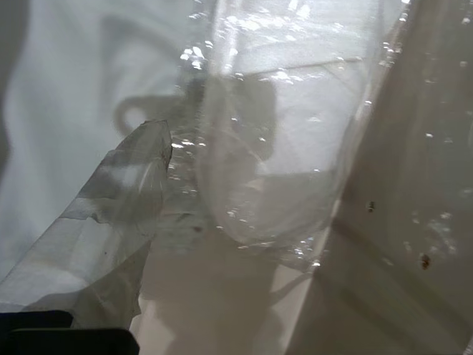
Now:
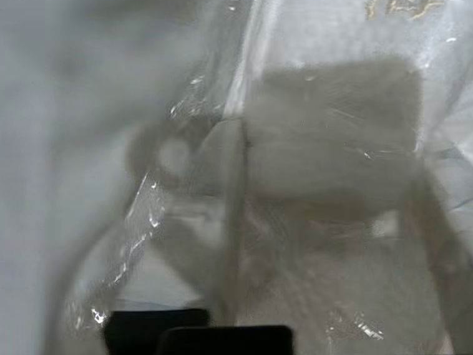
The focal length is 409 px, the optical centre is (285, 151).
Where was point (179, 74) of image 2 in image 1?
out of view
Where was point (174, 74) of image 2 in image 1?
out of view
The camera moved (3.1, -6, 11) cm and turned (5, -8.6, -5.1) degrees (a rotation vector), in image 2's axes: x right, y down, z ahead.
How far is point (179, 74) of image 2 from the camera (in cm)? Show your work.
Match in image 1: out of view, so can't triangulate
Estimated depth ≈ 14.0 cm
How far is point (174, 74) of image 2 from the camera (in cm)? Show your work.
Match in image 1: out of view, so can't triangulate
Estimated depth ≈ 13.9 cm
